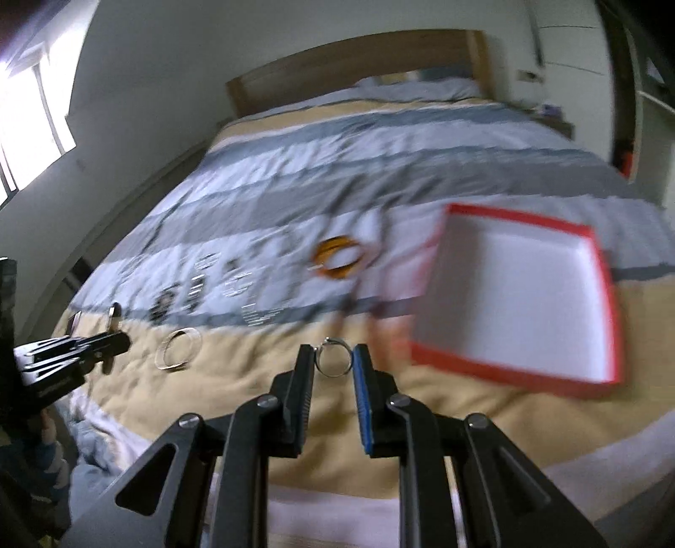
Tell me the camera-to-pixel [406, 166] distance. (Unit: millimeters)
478 mm
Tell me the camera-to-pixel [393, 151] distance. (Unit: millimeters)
566 mm
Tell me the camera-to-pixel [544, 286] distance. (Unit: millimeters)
215 mm
